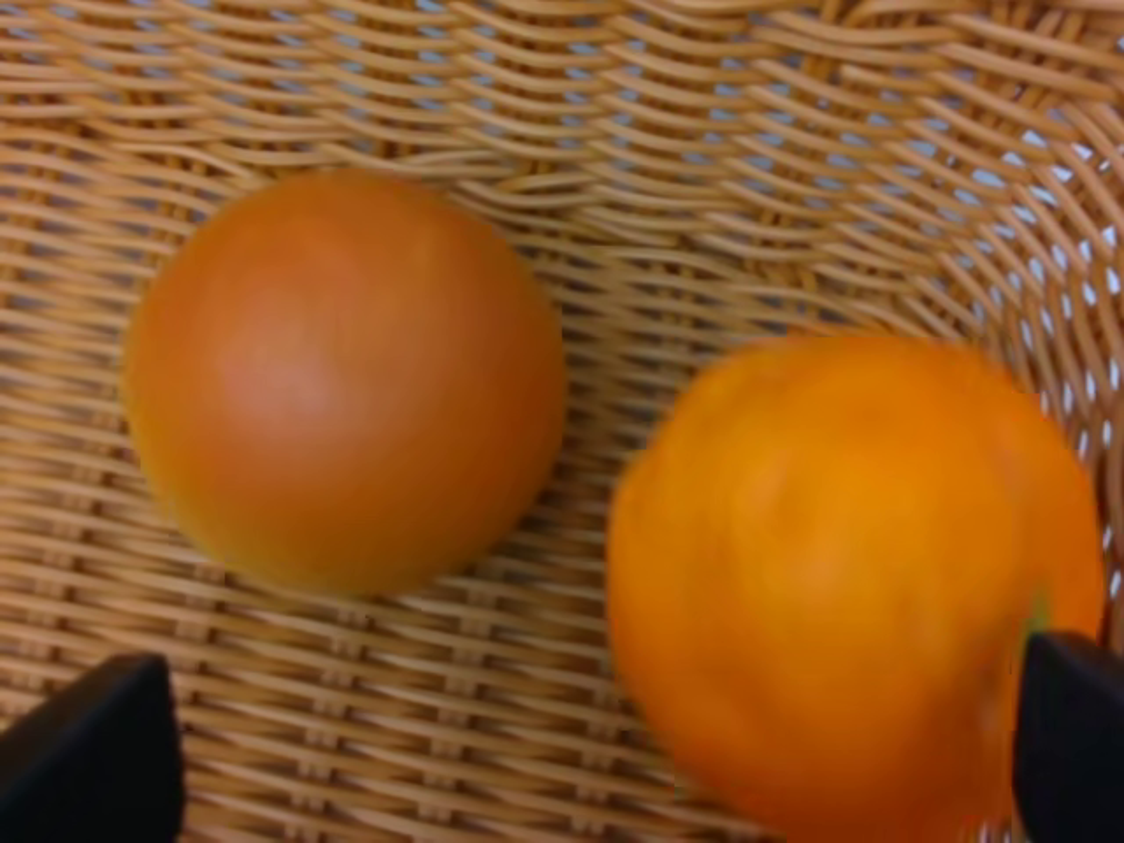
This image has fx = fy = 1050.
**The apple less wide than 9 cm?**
yes

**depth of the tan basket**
19.0 cm

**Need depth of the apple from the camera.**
15.3 cm

